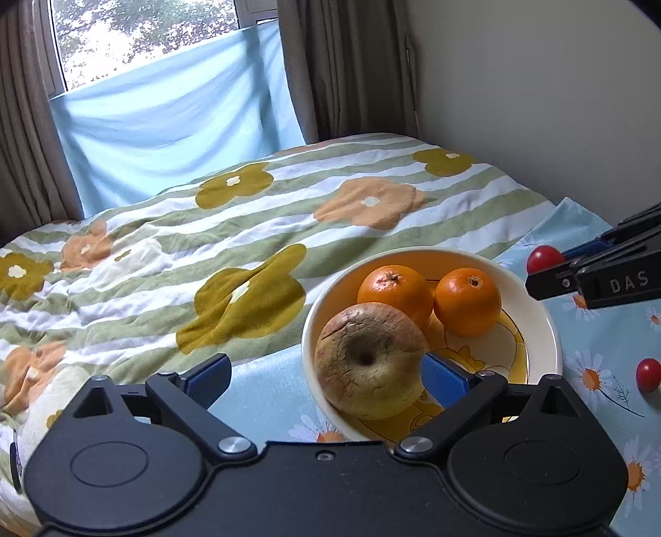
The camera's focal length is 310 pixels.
**Between the spot at pixel x=569, y=180 and the spot at pixel x=429, y=70, which is further from where the shot was taken?**
spot at pixel x=429, y=70

**What distance separates the spot at pixel x=158, y=141 from the camera, in centimetres? Number only.**
113.9

**Report the point-to-point distance between the spot at pixel x=158, y=141 and the spot at pixel x=429, y=70. Report lengths in centimetres. Number only.**
124.0

**How far off is the spot at pixel x=154, y=337 from whoever took this picture, in centimetres? Number only.**
54.3

